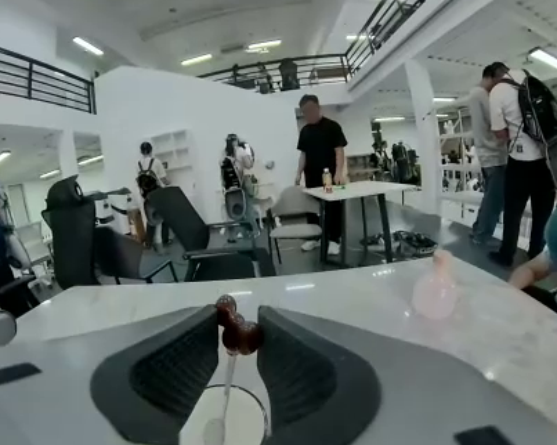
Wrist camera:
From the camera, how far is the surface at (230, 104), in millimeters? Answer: 3040 millimeters.
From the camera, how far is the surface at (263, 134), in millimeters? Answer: 3229 millimeters.
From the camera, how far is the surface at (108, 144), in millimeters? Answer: 2940 millimeters.
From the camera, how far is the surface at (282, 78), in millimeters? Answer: 4493 millimeters.
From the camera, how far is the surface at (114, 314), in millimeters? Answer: 367 millimeters.
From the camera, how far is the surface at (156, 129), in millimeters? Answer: 2976 millimeters.
